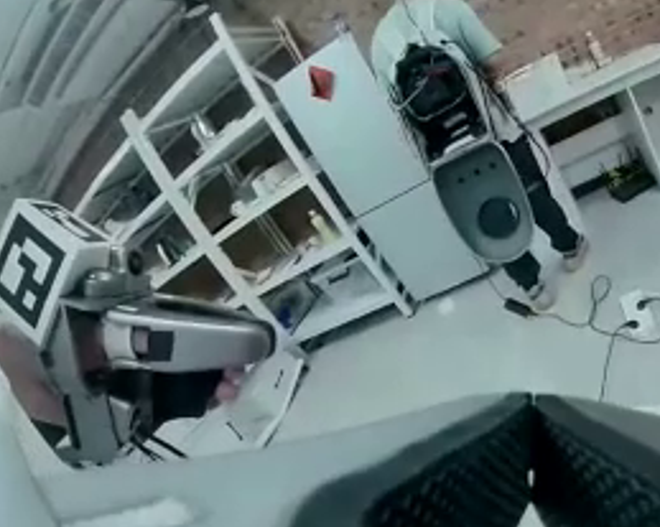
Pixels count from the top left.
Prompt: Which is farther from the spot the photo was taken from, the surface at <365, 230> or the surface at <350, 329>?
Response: The surface at <350, 329>

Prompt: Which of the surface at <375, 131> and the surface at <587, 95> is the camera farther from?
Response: The surface at <375, 131>

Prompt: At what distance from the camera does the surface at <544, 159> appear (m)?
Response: Approx. 1.68 m

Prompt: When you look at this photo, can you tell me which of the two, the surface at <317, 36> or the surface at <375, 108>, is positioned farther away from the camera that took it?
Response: The surface at <317, 36>

